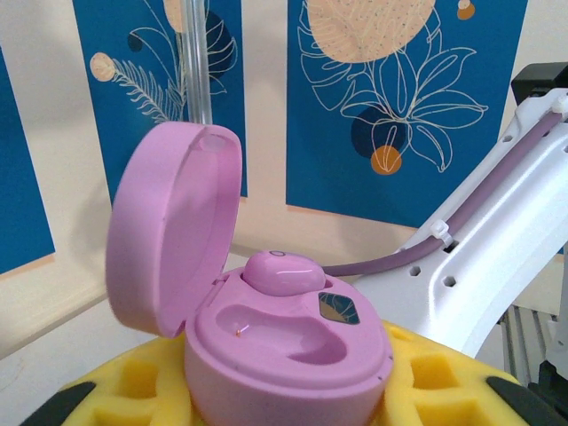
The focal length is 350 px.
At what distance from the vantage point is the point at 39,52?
54.5cm

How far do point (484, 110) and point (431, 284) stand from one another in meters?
0.555

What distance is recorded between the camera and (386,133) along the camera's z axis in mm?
692

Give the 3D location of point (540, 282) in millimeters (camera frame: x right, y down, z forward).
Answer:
(478, 131, 646)

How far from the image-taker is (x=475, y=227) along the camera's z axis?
0.176 meters

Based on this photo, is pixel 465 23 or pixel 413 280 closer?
pixel 413 280

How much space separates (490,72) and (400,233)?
1.111ft

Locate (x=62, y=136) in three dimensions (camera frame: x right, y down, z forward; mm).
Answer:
(-383, -131, 596)

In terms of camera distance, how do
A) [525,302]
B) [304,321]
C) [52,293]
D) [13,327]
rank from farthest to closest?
[525,302]
[52,293]
[13,327]
[304,321]

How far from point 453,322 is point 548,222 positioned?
72 millimetres

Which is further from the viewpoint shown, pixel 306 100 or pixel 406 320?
pixel 306 100

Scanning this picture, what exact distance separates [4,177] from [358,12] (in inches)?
26.12

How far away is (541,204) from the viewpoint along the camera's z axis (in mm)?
170

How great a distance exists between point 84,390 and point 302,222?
78.9 cm

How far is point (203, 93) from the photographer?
84.9cm

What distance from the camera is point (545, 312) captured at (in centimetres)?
65.6

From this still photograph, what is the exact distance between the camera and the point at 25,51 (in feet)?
1.731

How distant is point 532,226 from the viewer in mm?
170

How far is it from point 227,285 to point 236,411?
31 mm

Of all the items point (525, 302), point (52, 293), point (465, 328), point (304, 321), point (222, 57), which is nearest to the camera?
point (304, 321)

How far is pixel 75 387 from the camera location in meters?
0.062

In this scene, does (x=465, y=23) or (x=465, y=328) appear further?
(x=465, y=23)

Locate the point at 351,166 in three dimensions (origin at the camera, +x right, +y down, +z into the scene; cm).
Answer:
(14.4, -9.8, 74.7)
